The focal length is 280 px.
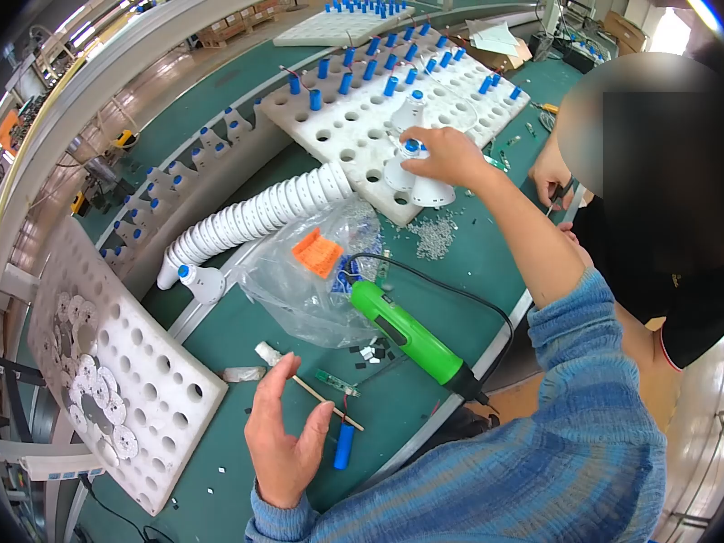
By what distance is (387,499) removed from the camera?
0.683ft

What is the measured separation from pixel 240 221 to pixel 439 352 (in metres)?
0.349

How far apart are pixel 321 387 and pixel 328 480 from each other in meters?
0.143

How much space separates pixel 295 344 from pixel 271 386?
0.622 feet

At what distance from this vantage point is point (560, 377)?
0.199m

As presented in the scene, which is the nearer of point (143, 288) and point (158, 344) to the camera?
point (158, 344)

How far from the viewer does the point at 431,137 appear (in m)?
0.313

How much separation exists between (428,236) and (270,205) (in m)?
0.251

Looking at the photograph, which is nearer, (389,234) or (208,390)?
(208,390)

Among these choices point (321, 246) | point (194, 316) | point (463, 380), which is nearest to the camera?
point (463, 380)

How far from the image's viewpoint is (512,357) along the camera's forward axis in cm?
53.2

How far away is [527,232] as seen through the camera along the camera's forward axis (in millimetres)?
261

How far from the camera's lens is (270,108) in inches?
17.28

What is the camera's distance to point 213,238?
1.343ft

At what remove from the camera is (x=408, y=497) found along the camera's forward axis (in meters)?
0.196

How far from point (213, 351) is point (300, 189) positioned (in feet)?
0.955

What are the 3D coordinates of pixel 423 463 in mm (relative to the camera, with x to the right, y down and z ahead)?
(66, 208, 243)

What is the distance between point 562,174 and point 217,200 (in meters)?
0.651

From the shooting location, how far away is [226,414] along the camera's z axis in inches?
14.05

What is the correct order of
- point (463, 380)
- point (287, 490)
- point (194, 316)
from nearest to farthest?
point (287, 490) → point (463, 380) → point (194, 316)

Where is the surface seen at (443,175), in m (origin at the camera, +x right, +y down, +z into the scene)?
(0.097, -0.115, 0.308)

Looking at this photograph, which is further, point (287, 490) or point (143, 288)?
point (143, 288)

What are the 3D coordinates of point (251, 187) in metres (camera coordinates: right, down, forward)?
(-0.226, -0.173, 0.520)
